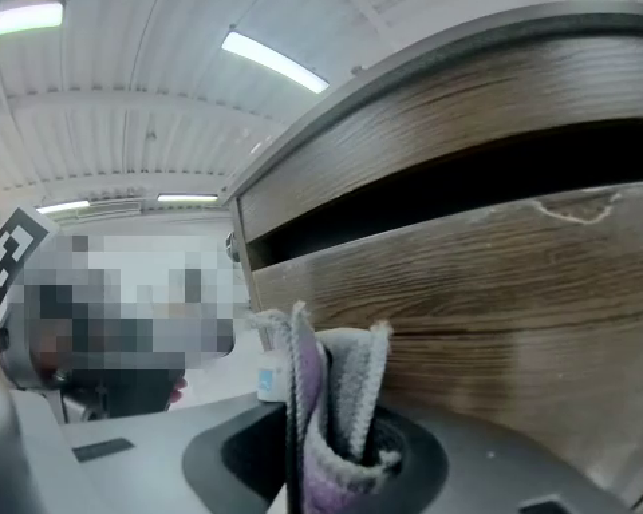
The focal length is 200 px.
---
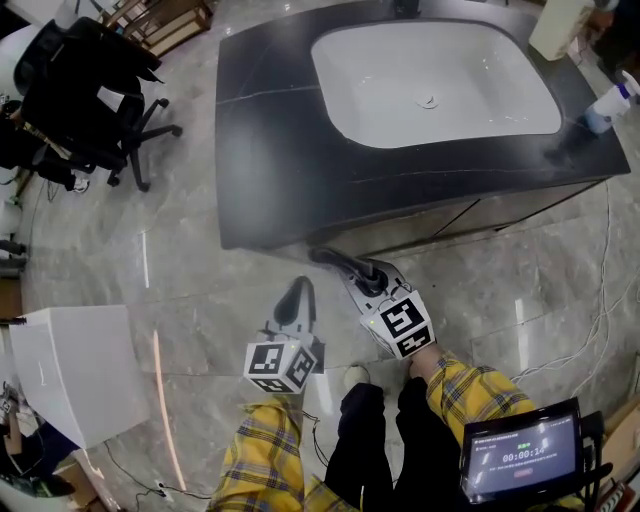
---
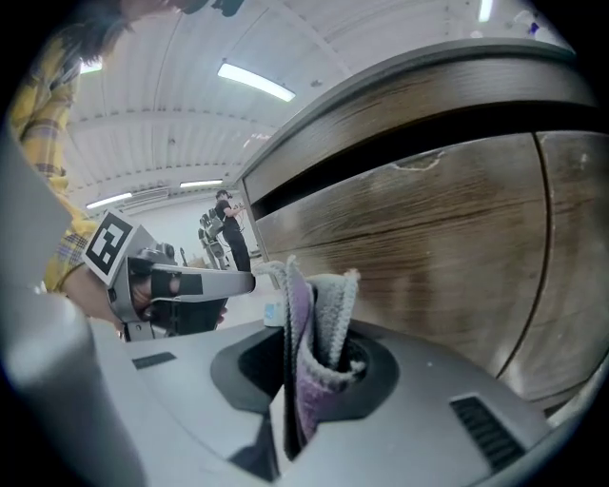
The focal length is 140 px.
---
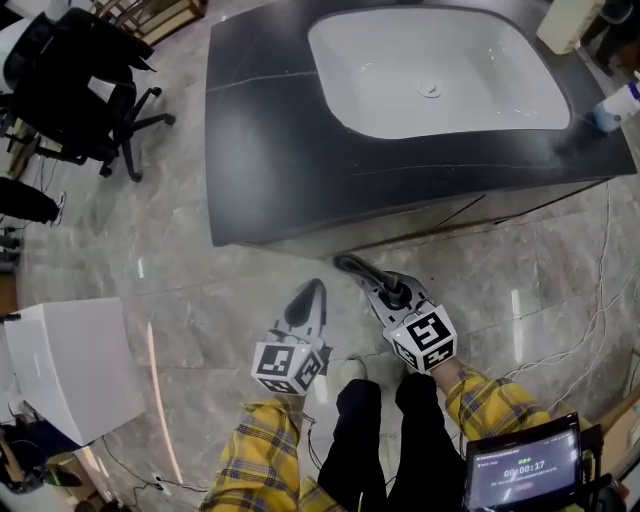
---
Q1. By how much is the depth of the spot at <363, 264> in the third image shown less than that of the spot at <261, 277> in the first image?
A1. 4.5 cm

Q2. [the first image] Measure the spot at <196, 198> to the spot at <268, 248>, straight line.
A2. roughly 422.7 cm

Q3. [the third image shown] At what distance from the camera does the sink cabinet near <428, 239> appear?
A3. roughly 10.6 cm

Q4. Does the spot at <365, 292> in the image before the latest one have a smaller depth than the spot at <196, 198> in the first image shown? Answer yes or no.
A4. yes

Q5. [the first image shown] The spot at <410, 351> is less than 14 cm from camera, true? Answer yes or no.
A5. yes

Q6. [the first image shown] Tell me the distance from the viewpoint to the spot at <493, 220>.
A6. roughly 7.9 cm

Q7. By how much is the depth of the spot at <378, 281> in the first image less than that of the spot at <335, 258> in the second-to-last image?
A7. 5.1 cm

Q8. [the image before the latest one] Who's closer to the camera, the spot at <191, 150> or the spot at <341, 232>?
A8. the spot at <341, 232>

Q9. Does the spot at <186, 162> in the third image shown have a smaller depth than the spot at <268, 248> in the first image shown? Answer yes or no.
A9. no

